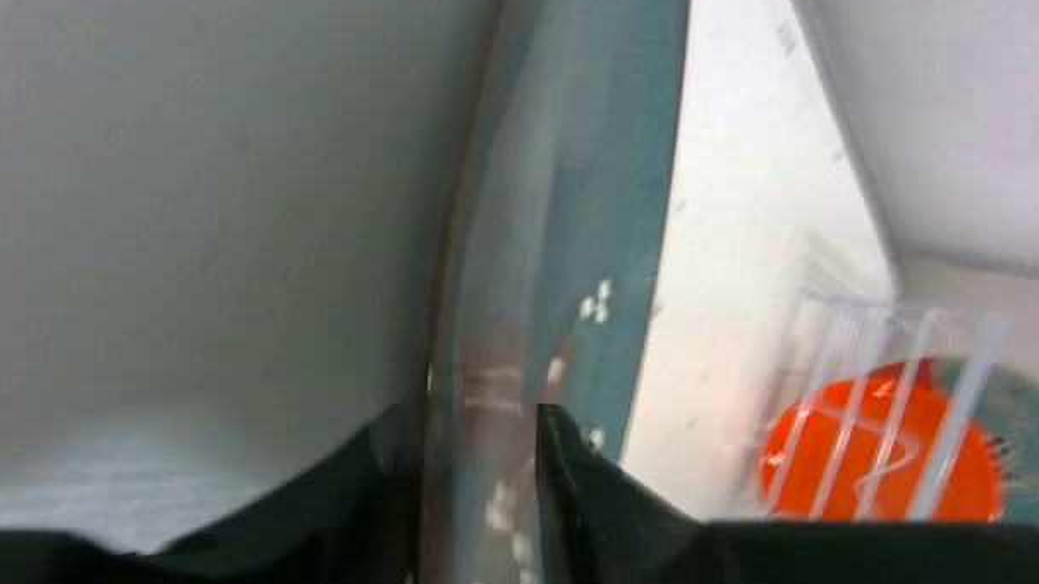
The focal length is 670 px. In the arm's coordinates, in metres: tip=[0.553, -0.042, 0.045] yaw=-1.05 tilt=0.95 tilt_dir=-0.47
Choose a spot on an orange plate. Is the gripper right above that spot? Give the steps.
Orange plate: at (971, 493)
Where the gripper would land: (357, 367)
Offset right in the picture ≈ 0.390 m
Offset up in the picture ≈ -0.202 m
Picture right, in the arm's axes = (cos(yaw), sin(yaw)) = (cos(-1.05), sin(-1.05)) = (0.498, -0.867)
Picture up, in the arm's axes = (-sin(yaw), cos(yaw)) = (0.867, 0.498)
Move = offset right × picture right + offset up × picture up = 0.390 × (0.498, -0.867) + (-0.202) × (0.867, 0.498) = (0.019, -0.439) m
Target = tip + move = (0.553, -0.042) + (0.019, -0.439) = (0.572, -0.481) m
Length of the move = √(0.019² + (-0.439)²) = 0.439 m
Lined up (within 0.02 m)? 0.439 ≥ 0.02, so no
